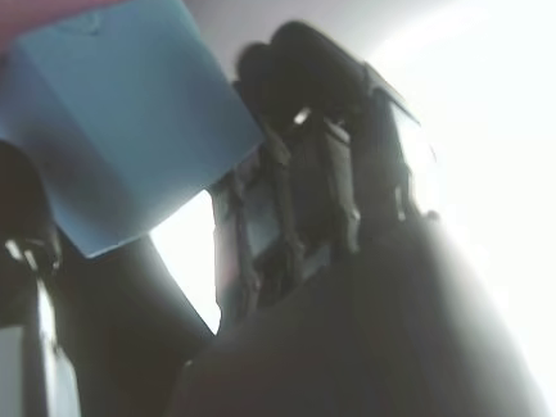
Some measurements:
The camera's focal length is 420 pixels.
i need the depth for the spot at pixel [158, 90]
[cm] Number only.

10.5

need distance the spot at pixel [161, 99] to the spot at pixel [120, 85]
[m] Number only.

0.010

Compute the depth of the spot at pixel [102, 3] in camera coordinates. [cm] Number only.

10.3

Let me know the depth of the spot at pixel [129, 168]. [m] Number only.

0.096

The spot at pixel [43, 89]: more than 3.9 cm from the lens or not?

yes

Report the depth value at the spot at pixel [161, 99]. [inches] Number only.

4.1

